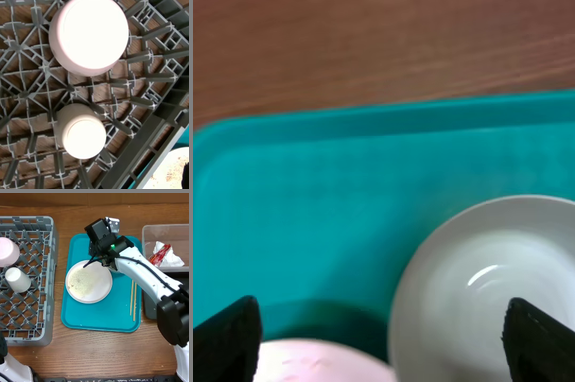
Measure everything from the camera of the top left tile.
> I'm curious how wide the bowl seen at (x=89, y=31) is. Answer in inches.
Around 4.3 in
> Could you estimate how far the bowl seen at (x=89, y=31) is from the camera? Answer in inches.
Around 10.0 in
